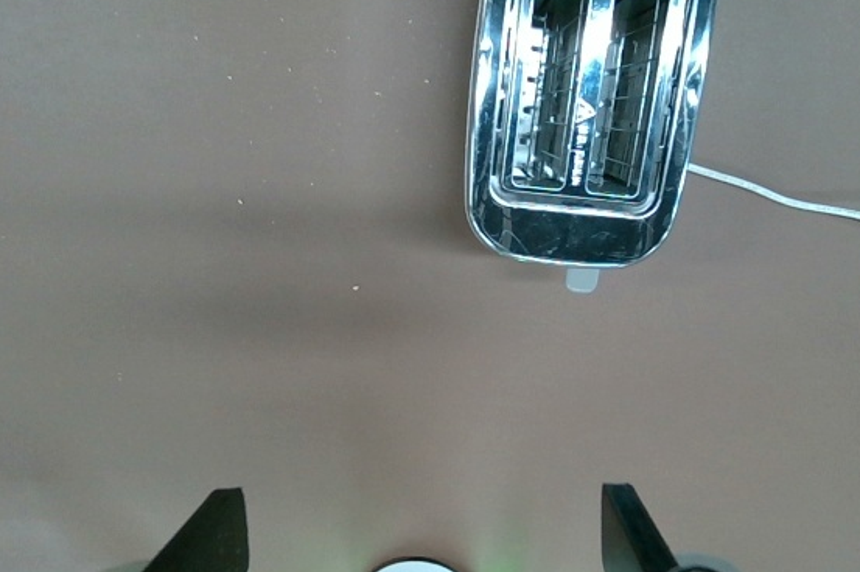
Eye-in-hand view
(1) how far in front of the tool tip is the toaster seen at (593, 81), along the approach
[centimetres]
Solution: 25.5
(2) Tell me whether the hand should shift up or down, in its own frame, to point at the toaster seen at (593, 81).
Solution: up
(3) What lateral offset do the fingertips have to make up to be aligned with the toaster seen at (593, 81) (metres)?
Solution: right by 0.099
